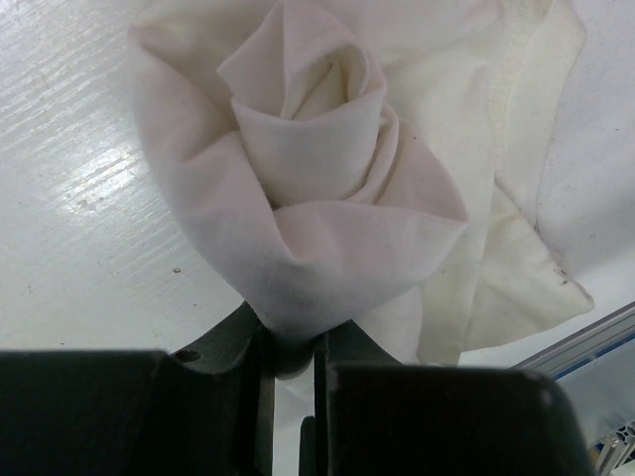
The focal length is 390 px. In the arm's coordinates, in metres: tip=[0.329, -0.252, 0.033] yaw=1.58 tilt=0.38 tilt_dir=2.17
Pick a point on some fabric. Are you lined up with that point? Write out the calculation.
Fabric: pixel (312, 129)
Spot straight below the gripper: (284, 246)
Offset right in the picture ≈ 0.004 m
Offset up in the picture ≈ 0.065 m
Picture right, in the arm's axes = (cos(yaw), sin(yaw)) = (cos(1.58), sin(1.58)) = (-0.009, 1.000)
Picture up, in the arm's axes = (-sin(yaw), cos(yaw)) = (-1.000, -0.009)
Move = offset right × picture right + offset up × picture up = 0.004 × (-0.009, 1.000) + 0.065 × (-1.000, -0.009) = (-0.065, 0.003) m
Goal = tip + move = (0.329, -0.252) + (-0.065, 0.003) = (0.264, -0.249) m
Distance to move = √((-0.065)² + 0.003²) = 0.065 m
Lined up (within 0.02 m)? 0.065 ≥ 0.02, so no
